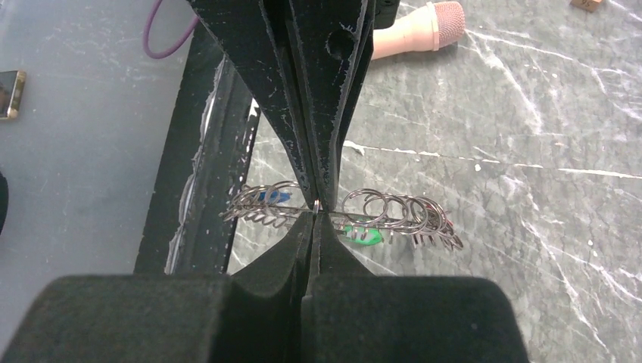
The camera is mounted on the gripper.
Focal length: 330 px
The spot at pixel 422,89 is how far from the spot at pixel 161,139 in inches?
13 in.
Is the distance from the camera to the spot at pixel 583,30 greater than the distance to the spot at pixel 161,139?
Nope.
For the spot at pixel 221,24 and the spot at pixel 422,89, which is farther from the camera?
The spot at pixel 422,89.
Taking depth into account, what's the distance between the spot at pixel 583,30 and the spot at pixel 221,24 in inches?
16 in.
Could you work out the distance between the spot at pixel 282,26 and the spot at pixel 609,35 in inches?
16 in.
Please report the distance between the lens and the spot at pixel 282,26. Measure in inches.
3 in.
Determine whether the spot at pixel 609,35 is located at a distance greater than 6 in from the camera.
Yep.
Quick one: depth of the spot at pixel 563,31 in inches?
14 in.
